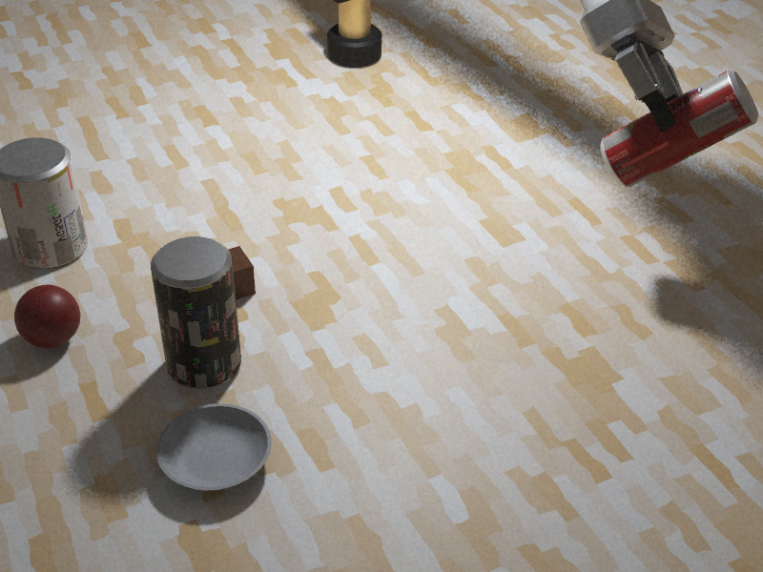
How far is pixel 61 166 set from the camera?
3.276 feet

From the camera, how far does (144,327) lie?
0.989 m

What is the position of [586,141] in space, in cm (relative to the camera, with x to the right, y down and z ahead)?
(23.9, -16.9, 124.7)

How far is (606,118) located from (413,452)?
58.5cm

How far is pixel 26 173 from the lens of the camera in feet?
3.228

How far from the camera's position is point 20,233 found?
1021mm

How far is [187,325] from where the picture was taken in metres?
0.877

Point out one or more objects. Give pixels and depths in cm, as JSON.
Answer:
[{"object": "bowl", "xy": [214, 446], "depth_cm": 87.3}]

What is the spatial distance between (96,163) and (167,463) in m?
0.471

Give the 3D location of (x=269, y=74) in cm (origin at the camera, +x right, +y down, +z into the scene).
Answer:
(-14.2, -26.8, 135.7)

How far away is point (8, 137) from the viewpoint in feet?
4.051

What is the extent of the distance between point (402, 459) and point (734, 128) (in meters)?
0.412

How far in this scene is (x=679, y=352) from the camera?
3.195 feet

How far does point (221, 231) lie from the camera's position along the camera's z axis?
1104mm

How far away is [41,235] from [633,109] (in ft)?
2.342

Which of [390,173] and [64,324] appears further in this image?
[390,173]

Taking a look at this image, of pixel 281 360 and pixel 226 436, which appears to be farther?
pixel 281 360
